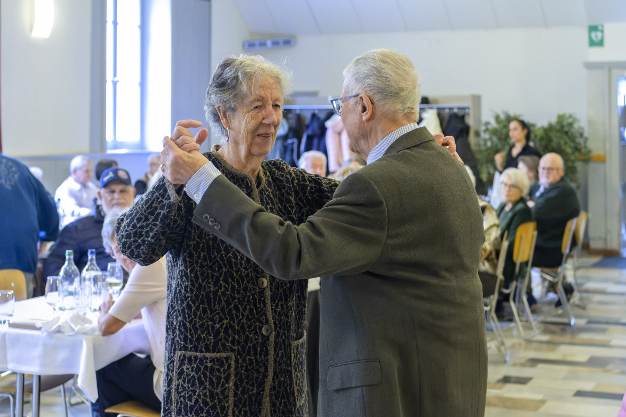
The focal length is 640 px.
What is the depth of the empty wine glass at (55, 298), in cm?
302.9
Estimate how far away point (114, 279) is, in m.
3.191
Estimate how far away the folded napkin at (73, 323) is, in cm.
270.9
